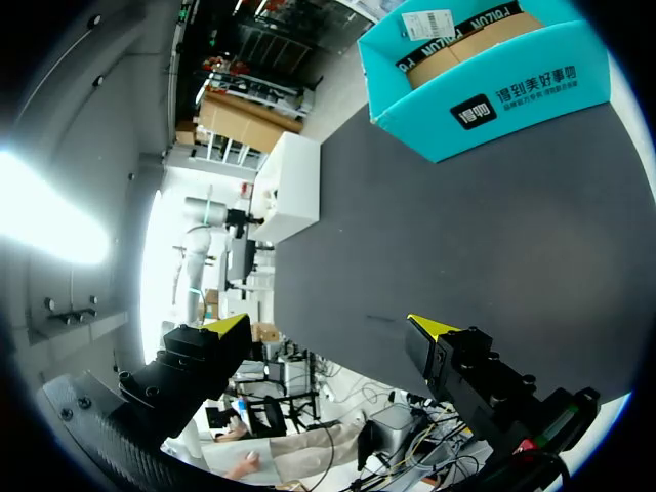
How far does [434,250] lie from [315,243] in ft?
1.34

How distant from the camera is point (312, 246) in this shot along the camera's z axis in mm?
688

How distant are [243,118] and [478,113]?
350.2 centimetres

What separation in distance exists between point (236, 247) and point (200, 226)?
1.47 m

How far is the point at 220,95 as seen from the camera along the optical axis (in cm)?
247.8

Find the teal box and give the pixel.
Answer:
[482, 83]

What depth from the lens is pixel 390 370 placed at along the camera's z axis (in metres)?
0.36

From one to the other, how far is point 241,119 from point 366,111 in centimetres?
314.5

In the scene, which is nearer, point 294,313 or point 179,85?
point 294,313

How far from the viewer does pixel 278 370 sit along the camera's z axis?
1.83 metres

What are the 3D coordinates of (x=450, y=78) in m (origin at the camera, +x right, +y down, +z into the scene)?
(0.134, -0.179, 0.160)

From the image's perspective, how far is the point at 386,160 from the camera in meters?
0.45

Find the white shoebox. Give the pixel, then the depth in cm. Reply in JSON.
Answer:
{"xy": [292, 185], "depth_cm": 63.9}

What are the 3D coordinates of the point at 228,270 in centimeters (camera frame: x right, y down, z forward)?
(-128.9, 37.4, 256.5)

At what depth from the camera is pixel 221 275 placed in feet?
9.97

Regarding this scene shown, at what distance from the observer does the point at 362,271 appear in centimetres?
47.4

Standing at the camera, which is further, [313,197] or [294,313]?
[294,313]

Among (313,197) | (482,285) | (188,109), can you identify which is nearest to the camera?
(482,285)

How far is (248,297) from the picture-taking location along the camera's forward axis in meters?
3.84
